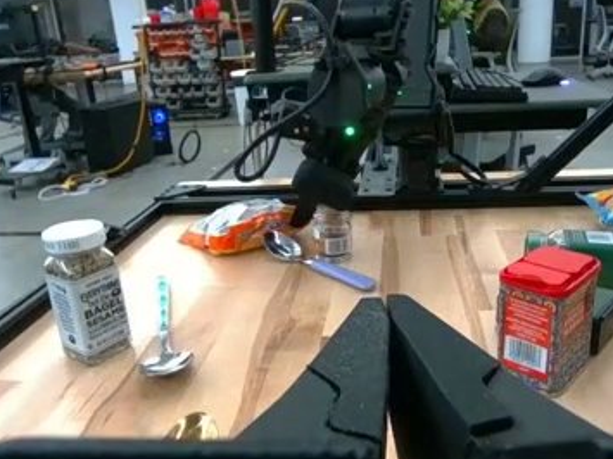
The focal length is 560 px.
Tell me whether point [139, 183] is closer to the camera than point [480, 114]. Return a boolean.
false
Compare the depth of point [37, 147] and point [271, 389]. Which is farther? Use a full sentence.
Depth comparison of point [37, 147] and point [271, 389]: the farther is point [37, 147].
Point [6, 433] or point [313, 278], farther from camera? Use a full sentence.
Of point [6, 433] and point [313, 278], the more distant from the viewpoint is point [313, 278].
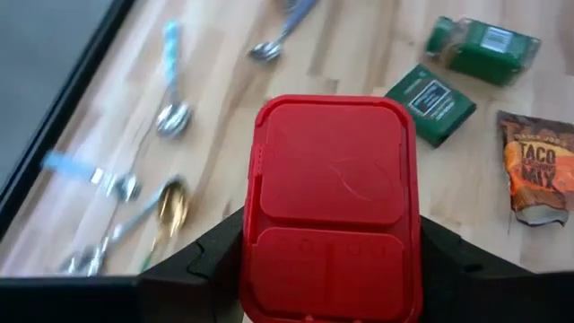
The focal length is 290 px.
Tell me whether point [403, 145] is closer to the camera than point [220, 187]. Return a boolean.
true
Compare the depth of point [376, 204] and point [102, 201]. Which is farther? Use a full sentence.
Depth comparison of point [376, 204] and point [102, 201]: the farther is point [102, 201].
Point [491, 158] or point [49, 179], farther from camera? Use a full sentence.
Of point [491, 158] and point [49, 179], the more distant from the viewpoint is point [49, 179].
